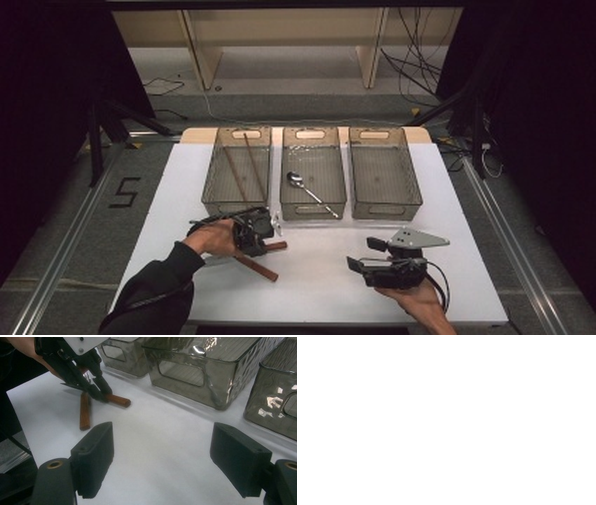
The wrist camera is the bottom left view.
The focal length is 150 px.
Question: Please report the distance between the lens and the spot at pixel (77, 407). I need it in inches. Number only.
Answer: 11.9

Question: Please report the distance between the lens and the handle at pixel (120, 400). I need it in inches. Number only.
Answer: 10.8

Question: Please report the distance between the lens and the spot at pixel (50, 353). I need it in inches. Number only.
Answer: 8.2

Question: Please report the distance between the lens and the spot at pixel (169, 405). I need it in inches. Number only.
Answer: 10.0

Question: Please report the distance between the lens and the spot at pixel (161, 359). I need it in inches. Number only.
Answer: 9.2

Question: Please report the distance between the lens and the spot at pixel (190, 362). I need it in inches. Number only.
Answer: 7.8

